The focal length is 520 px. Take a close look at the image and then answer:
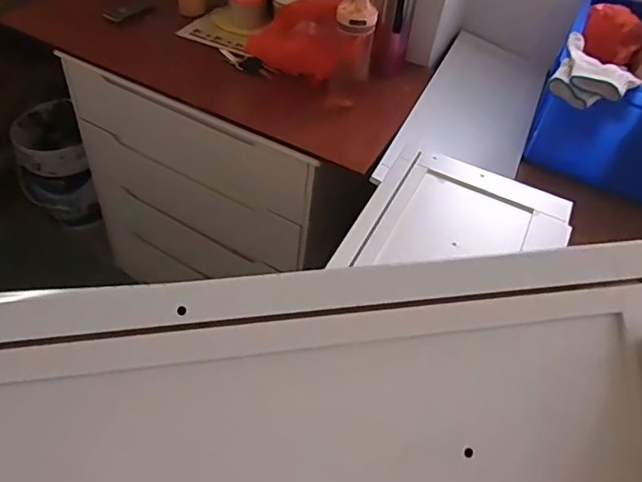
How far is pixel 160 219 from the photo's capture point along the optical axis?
58.48 inches

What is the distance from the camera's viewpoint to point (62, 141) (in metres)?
1.80

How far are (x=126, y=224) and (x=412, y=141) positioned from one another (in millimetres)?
971

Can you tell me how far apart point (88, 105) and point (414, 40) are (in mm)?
812

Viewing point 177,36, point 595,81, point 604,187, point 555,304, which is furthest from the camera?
point 177,36

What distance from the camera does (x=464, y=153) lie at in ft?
3.34

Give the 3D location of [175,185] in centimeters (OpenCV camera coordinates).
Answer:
(-38.9, -15.4, 134.9)

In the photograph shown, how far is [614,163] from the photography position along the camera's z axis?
99.0 cm

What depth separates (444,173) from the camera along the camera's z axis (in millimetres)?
707

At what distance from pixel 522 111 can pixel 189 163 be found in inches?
30.13

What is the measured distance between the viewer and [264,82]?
1090 mm

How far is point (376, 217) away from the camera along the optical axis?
637mm

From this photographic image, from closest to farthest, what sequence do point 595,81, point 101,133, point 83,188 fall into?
point 595,81 < point 101,133 < point 83,188

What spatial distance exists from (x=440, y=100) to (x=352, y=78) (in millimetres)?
208

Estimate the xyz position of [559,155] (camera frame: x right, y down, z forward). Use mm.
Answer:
(431, -165, 987)

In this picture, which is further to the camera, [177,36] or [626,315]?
[177,36]

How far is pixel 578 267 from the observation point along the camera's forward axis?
0.33 metres

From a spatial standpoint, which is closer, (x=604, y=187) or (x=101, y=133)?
(x=604, y=187)

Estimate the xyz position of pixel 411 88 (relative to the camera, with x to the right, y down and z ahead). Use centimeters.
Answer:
(18.7, -32.8, 108.6)

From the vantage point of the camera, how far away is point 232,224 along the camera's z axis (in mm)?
1271

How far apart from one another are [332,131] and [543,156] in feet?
1.33

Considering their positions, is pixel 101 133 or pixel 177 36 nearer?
pixel 177 36

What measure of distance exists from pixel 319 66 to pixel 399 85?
6.87 inches
